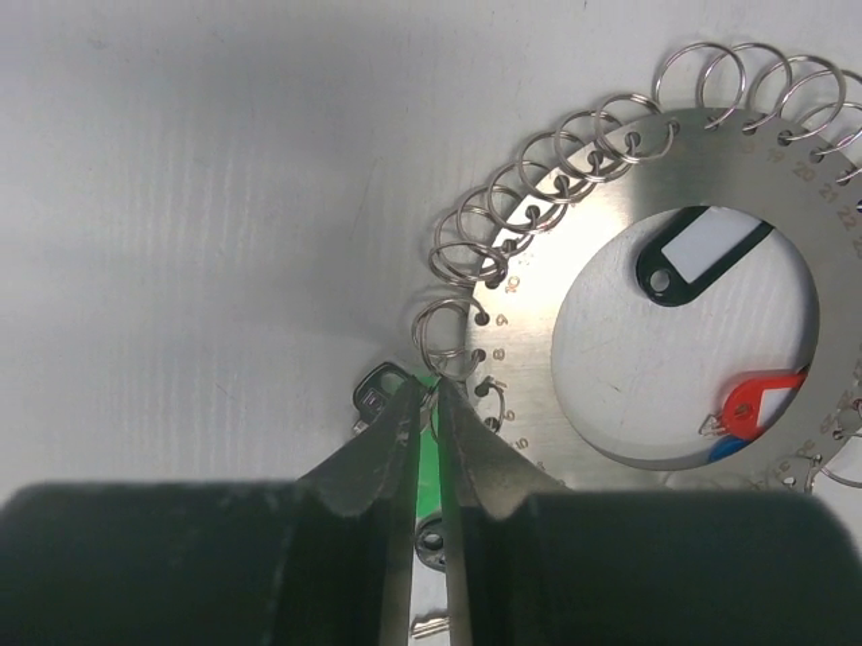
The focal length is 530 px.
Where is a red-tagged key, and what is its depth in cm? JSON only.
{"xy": [761, 393], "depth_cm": 17.4}
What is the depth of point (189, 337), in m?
0.155
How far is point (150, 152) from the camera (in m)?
0.142
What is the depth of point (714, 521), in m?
0.032
